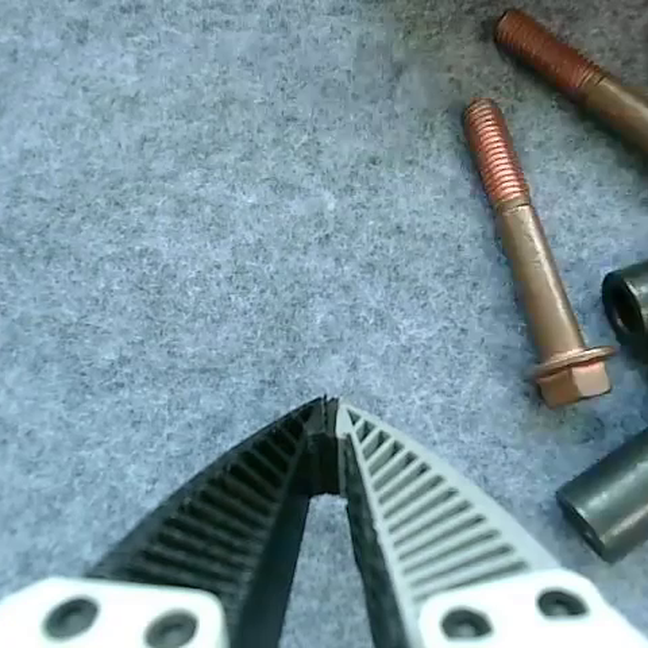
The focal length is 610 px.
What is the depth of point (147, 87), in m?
0.144
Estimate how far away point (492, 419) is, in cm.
13.2
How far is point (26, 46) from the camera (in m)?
0.146
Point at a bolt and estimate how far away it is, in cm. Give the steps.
Location: (535, 269)
Opposite edges: (499, 109), (581, 398)
Size in the image = √((581 − 499)² + (398 − 109)²) = 300 px
Actual size ≈ 6.6 cm
Distance from the camera = focal length × actual size ÷ size in the image = 610 × 6.6 ÷ 300 = 13.4 cm
